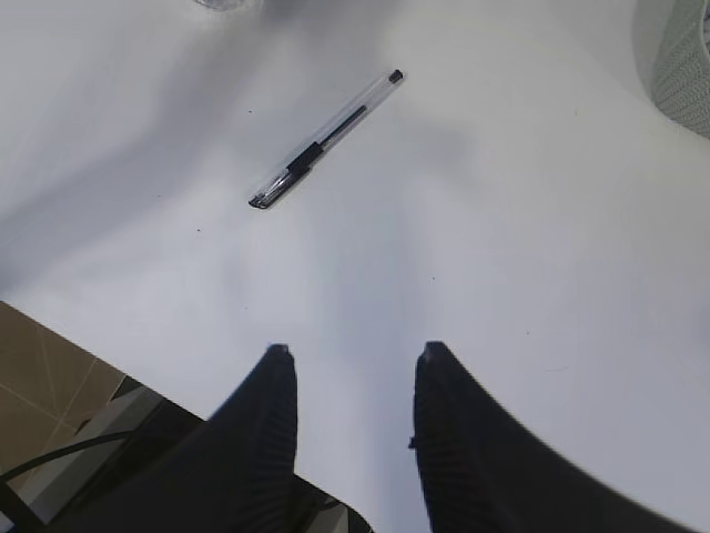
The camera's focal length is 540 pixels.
**Camera distance of the surface at 411,179?**
16.1 inches

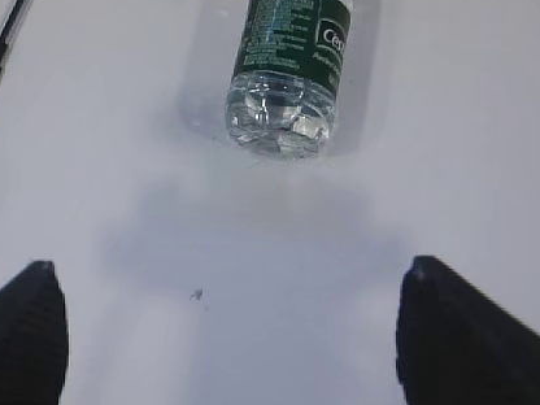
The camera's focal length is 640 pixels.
**Camera distance of the surface at 477,257?**
14.0 inches

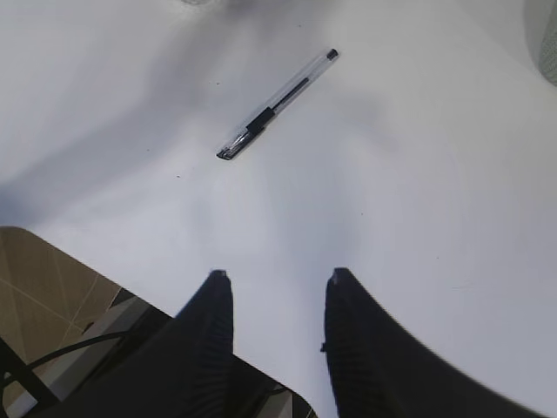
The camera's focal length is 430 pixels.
**Camera distance of the surface at 141,169?**
16.6 inches

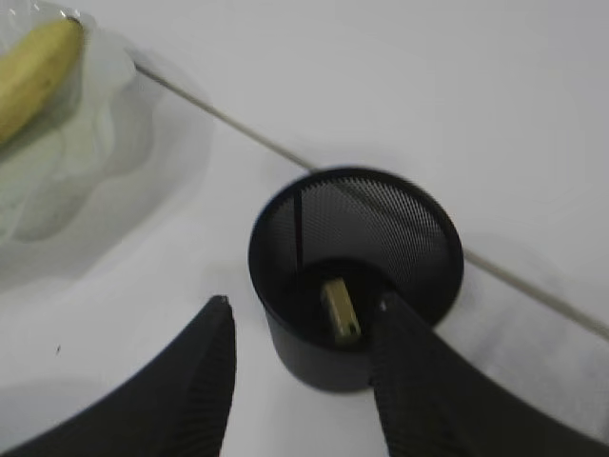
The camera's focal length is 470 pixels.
**Camera distance of the surface at 504,156?**
13.2 inches

